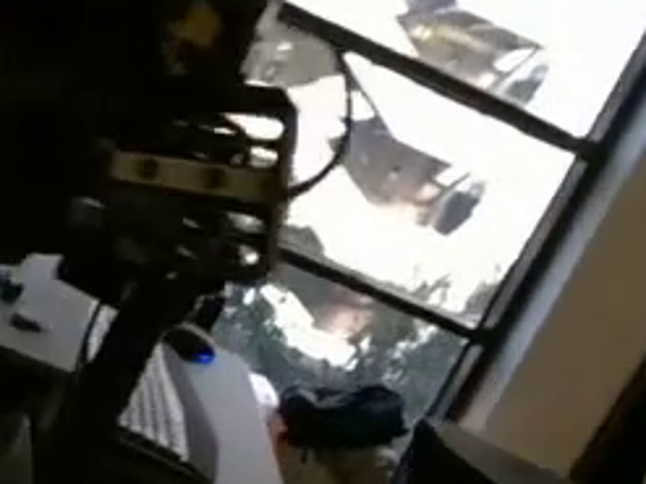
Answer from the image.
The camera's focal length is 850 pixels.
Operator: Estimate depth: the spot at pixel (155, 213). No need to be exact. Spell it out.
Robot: Twenty-five centimetres.
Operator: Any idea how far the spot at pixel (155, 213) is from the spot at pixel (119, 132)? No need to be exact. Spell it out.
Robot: Three centimetres.
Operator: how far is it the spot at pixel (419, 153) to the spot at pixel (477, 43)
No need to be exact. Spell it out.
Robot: Forty-six centimetres.
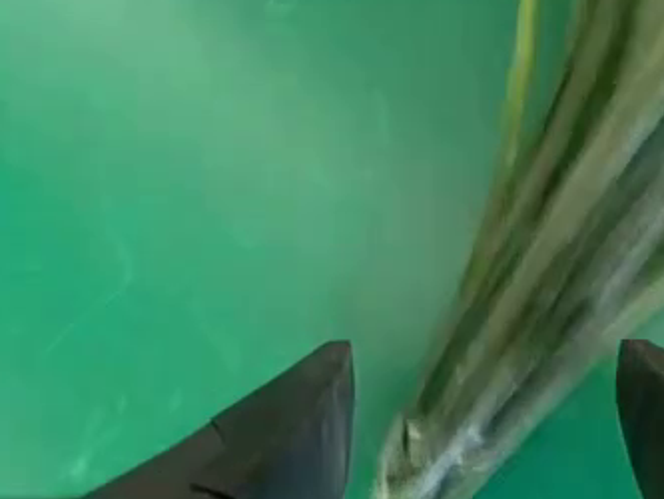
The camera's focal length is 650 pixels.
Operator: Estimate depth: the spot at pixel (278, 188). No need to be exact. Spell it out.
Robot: Fourteen centimetres.
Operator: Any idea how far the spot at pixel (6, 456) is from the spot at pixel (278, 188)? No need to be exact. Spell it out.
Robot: Eight centimetres.
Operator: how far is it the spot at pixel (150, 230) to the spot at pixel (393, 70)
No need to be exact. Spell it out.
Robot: Six centimetres.
